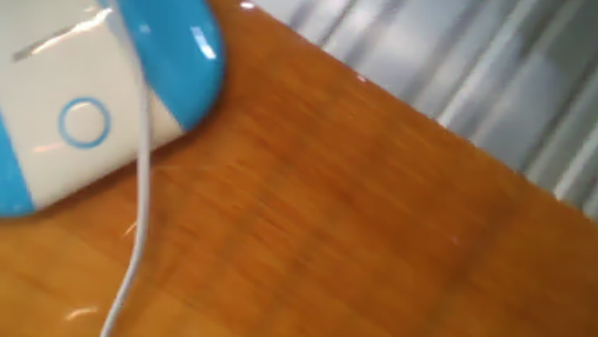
the spot at pixel column 352, row 297 camera depth: 43 centimetres
the spot at pixel column 478, row 164 distance from lens: 44 centimetres
shallower of the spot at pixel column 500, row 99 and the spot at pixel column 104, row 70: the spot at pixel column 104, row 70
the spot at pixel column 320, row 284 observed depth: 43 centimetres
distance the spot at pixel column 487, row 224 to the spot at pixel column 500, row 99: 7 centimetres
the spot at pixel column 284, row 45 to the spot at pixel column 104, row 70 dist: 11 centimetres
estimated 3D distance, the spot at pixel column 320, row 284 to the spot at pixel column 478, row 164: 11 centimetres
depth of the spot at pixel column 284, row 45: 43 centimetres
